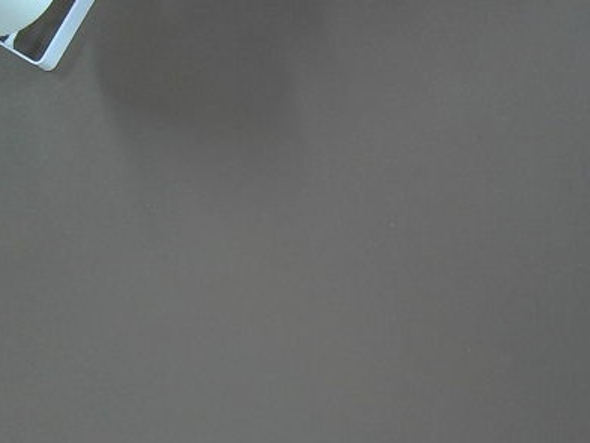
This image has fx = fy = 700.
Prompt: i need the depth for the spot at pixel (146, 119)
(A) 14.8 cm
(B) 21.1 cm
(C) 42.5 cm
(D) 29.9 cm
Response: C

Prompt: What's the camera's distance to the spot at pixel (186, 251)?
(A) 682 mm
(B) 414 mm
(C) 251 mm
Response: B

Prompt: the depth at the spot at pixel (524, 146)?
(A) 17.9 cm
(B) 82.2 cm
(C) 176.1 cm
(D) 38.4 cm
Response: D

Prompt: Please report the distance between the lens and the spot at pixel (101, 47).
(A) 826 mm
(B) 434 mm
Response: B

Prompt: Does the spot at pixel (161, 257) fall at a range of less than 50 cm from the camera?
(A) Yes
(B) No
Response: A

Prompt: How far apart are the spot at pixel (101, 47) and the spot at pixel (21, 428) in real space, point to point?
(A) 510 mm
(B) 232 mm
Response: B

